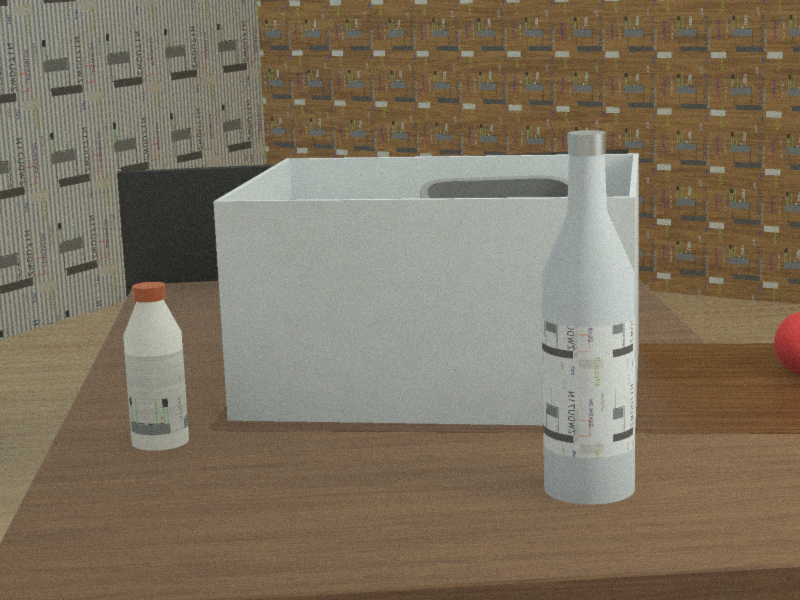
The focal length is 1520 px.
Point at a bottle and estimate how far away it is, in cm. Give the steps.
Location: (588, 342)
Edges: (587, 130), (587, 503)
Apparent span = 503 − 130 = 373 px
Physical span ≈ 30.4 cm
Distance from the camera = focal length × physical span ÷ apparent span = 1520 × 30.4 ÷ 373 = 123.9 cm
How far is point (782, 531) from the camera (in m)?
1.173
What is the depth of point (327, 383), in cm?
147.9
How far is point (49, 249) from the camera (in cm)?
481.0
